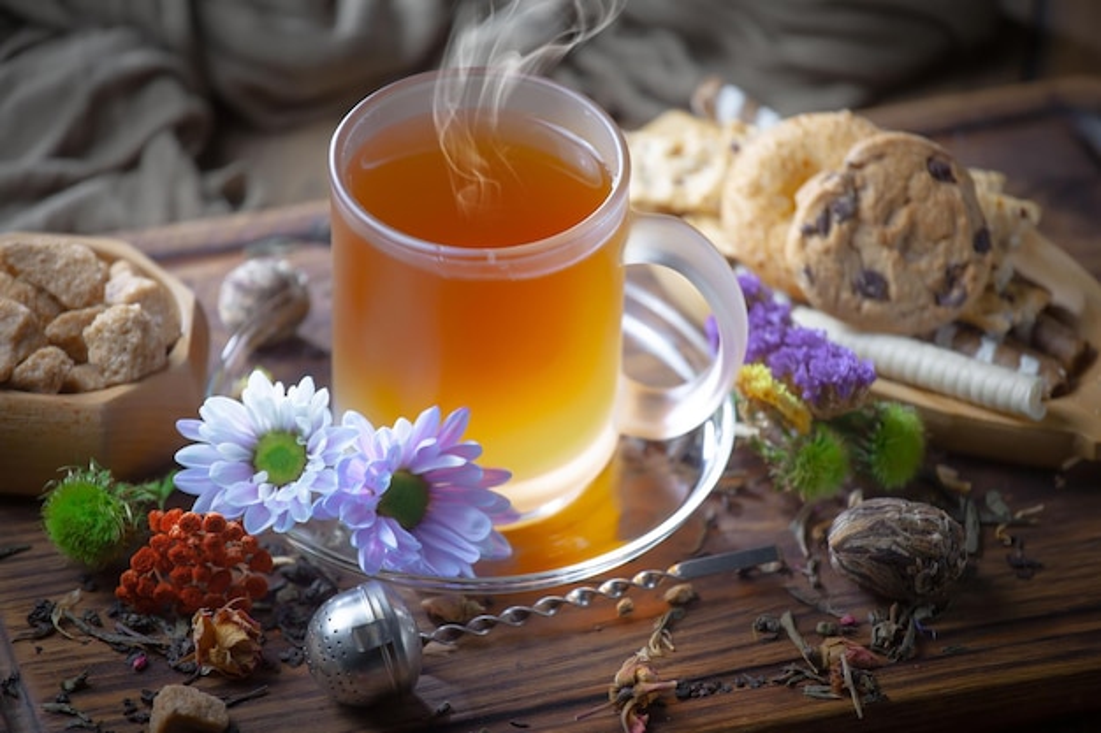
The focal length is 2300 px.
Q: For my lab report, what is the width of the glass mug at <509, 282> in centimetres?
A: 10.2
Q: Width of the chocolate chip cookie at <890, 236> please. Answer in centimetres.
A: 6.2
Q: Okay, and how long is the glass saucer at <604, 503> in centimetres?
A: 15.3
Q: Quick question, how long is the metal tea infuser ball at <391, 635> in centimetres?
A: 12.6
